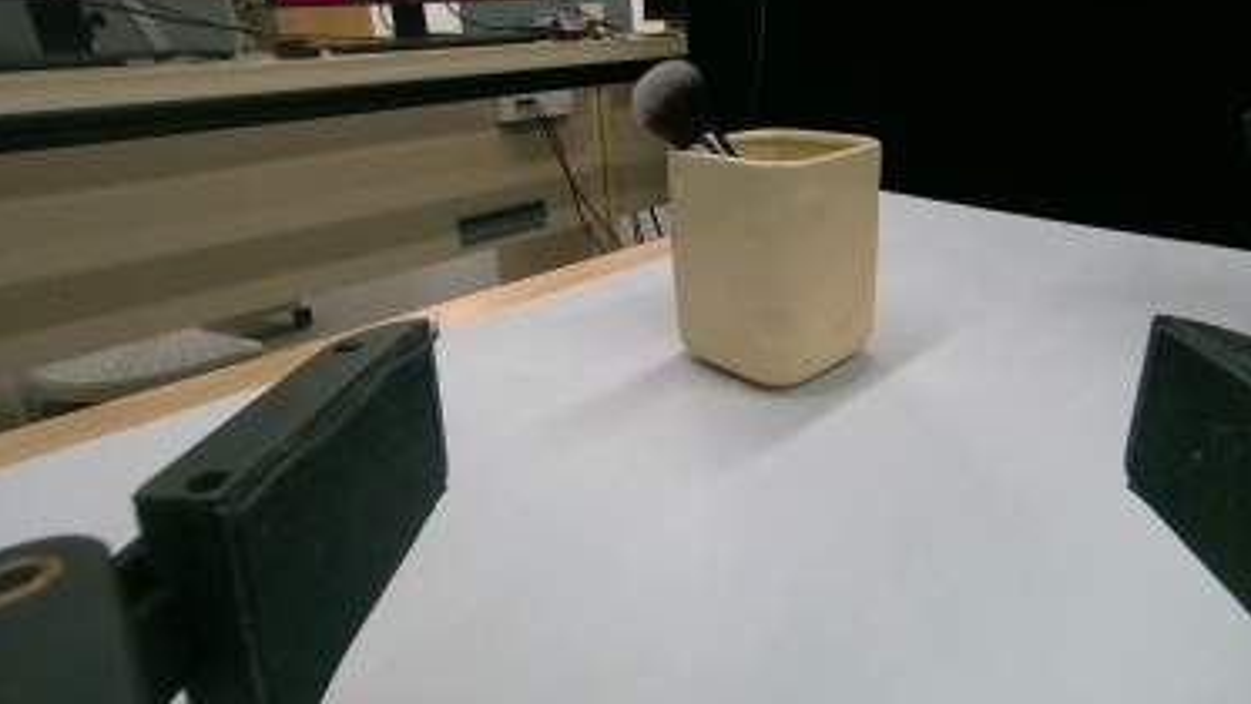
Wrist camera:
Question: how wide is the cream square cup at pixel (776,206), more than 18 cm? Reply YES or NO.
Answer: NO.

Question: Compute the depth of the cream square cup at pixel (776,206) in camera coordinates. Give it in centimetres. Reply in plain English.
Answer: Seen from the camera, the cream square cup at pixel (776,206) lies at a depth of 30.8 cm.

